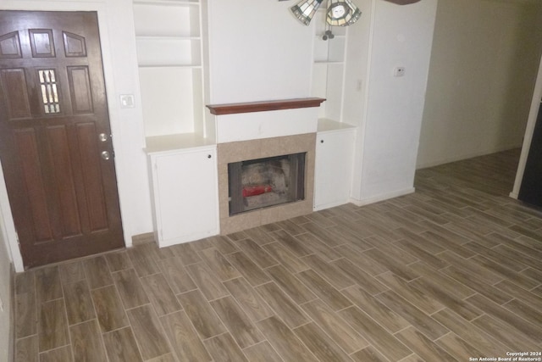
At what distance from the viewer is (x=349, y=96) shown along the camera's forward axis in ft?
14.3

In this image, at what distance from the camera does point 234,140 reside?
12.0 feet

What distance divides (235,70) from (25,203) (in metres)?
2.06

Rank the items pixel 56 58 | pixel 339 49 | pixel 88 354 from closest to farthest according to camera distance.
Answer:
pixel 88 354
pixel 56 58
pixel 339 49

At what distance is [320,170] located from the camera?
169 inches

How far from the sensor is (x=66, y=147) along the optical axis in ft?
10.3

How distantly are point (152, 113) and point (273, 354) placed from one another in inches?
96.4

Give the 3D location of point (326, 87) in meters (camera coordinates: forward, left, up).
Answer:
(4.61, -0.65, 1.10)

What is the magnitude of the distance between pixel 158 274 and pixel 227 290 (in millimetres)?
620

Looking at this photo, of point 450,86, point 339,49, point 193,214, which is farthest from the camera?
point 450,86

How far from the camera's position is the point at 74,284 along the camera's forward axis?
3037mm

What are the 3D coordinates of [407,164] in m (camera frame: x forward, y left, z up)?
(4.77, -1.67, 0.21)

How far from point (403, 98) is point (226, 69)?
6.86 feet

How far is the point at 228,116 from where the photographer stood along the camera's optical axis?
3.54 meters

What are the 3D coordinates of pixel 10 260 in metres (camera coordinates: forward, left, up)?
(3.12, 2.08, -0.64)

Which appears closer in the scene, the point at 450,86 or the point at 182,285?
the point at 182,285

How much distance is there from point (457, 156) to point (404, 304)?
4237mm

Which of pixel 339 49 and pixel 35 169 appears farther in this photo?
pixel 339 49

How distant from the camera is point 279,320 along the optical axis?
8.75 feet

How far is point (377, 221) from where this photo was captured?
4.16 meters

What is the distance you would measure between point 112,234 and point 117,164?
65 centimetres

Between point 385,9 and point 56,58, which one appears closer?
point 56,58

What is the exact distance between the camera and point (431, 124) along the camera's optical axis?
5.76 meters
